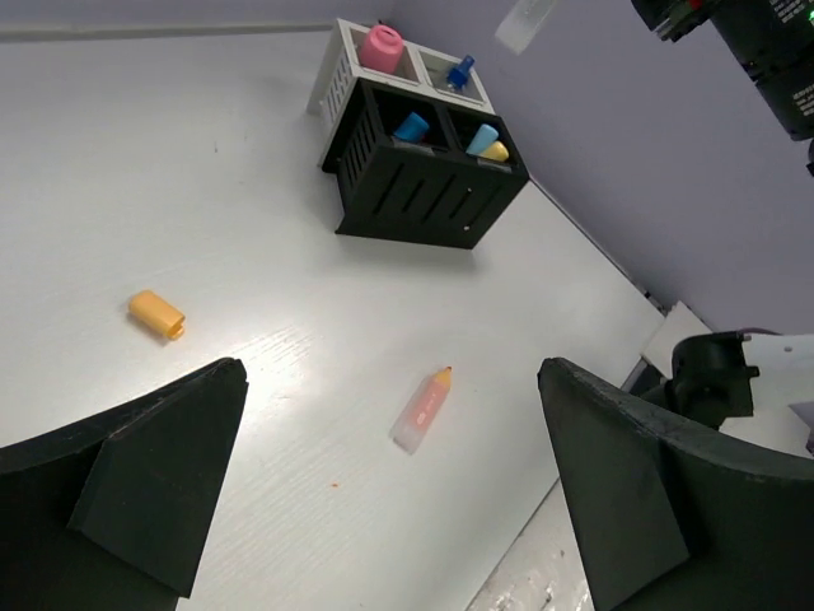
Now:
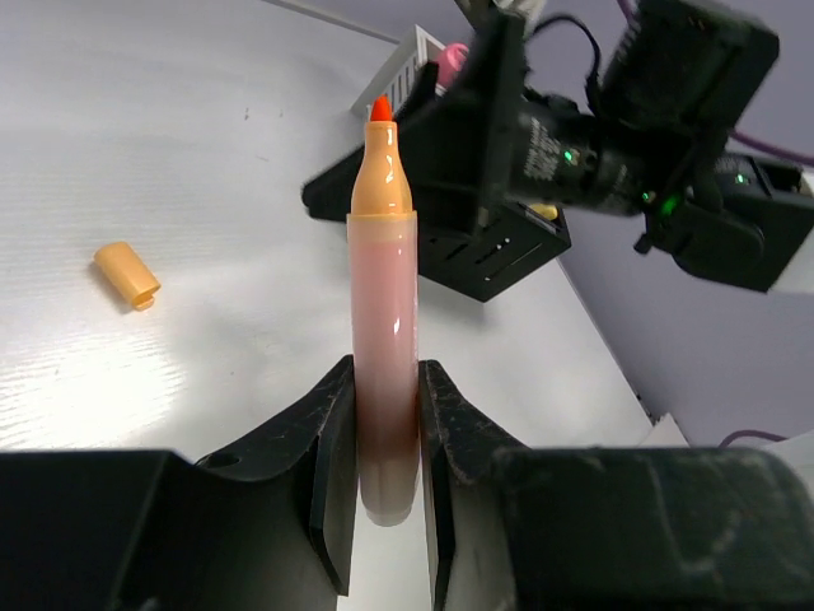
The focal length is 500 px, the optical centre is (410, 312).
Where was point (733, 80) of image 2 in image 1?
moved
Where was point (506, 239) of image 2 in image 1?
[469, 189]
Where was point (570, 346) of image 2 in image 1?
[566, 266]
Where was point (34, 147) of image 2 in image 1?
[58, 234]
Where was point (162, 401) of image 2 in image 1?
hidden
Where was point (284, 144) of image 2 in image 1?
[255, 163]
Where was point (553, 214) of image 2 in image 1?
[505, 154]
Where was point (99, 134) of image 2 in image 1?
[102, 207]
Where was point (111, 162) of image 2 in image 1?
[118, 227]
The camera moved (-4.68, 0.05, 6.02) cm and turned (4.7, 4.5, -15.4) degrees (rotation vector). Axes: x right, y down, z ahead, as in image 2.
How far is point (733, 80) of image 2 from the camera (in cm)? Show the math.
In image 1: it moved, so can't triangulate
Estimated depth ~ 23.3 cm
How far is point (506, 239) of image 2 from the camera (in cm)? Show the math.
In image 1: (469, 189)
Lens distortion: small
Corrected for the turn = (469, 189) rotated by (-4.7, -4.5, 15.4) degrees = (454, 246)
Parallax in x = 454 - 506 = -52 px
Pixels from centre = 454 - 410 = 44 px
Depth = (focal length * move right - pixels from centre * move ahead) / parallax = (500 * (-4.68) - 44 * 6.02) / (-52) = (-2340 - 264.88) / (-52) = -2604.88 / (-52) = 50.1 cm
